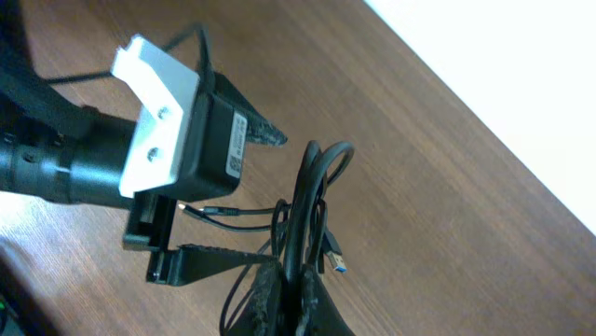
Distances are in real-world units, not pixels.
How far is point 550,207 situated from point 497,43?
0.320m

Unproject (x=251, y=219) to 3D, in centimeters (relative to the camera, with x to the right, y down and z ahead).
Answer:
(-6.6, 8.0, 46.2)

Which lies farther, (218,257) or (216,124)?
(218,257)

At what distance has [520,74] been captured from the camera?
0.471m

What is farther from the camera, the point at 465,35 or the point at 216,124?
the point at 465,35

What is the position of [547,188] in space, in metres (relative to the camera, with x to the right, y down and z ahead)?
(0.472, 0.039, 0.561)

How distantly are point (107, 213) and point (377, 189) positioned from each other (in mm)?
417

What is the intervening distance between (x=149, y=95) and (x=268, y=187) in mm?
347

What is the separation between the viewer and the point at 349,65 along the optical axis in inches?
22.10

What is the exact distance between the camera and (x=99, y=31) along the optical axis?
501 millimetres

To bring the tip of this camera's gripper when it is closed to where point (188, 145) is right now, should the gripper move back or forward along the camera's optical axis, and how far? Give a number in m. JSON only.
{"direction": "forward", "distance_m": 0.035}

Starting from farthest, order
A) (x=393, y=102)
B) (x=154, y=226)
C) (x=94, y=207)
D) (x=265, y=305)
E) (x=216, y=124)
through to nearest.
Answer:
(x=393, y=102), (x=94, y=207), (x=154, y=226), (x=216, y=124), (x=265, y=305)

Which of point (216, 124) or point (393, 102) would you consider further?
point (393, 102)

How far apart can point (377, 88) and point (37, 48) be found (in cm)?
57.1

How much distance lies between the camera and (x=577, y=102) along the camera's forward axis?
0.436 m

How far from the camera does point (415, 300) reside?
470 mm

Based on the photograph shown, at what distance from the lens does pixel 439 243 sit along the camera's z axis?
0.500 m

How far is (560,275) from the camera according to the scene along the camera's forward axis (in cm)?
51.9

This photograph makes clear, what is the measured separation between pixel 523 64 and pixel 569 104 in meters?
0.086

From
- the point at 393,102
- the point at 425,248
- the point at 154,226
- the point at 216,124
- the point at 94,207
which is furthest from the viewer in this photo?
the point at 393,102

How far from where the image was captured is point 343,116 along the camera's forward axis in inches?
20.97

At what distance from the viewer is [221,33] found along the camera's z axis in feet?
1.761

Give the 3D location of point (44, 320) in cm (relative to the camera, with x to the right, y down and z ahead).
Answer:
(-32.6, 19.9, 38.9)

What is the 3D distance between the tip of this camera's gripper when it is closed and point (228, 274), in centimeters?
37.6

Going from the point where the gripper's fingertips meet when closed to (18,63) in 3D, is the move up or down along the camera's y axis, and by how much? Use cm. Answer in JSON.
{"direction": "up", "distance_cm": 7.7}

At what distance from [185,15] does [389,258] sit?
1.779 feet

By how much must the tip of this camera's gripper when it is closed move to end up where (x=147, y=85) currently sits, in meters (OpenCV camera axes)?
(-0.067, -0.072, 0.043)
